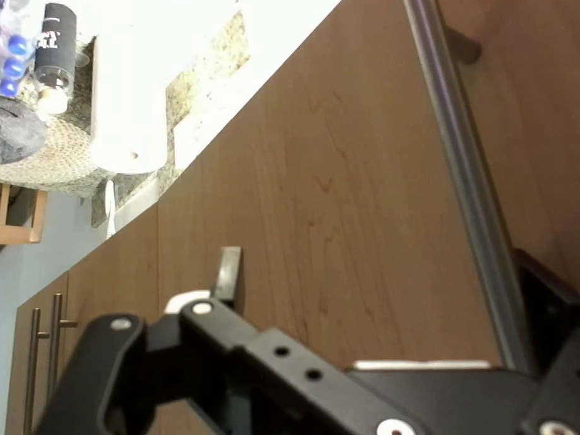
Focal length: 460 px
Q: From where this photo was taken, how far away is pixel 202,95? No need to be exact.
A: It's roughly 108 centimeters from the lens.
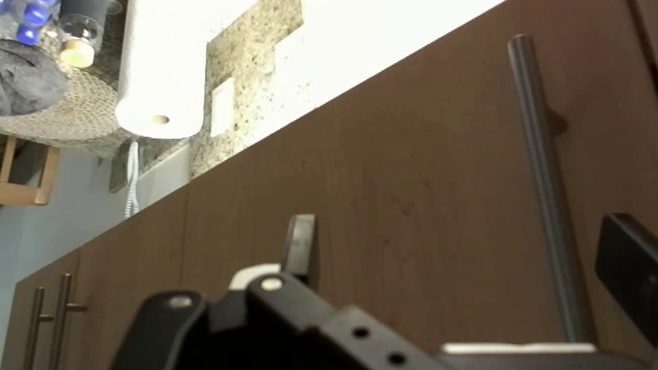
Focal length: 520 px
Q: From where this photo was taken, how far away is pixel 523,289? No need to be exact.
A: It's roughly 24 centimeters from the lens.
